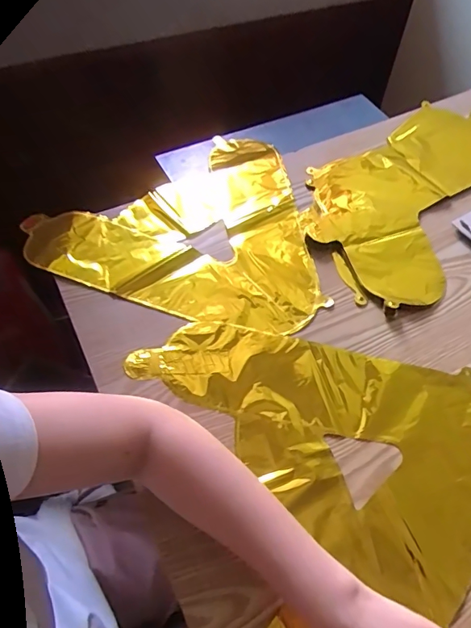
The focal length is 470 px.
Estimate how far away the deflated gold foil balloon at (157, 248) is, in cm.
60.5
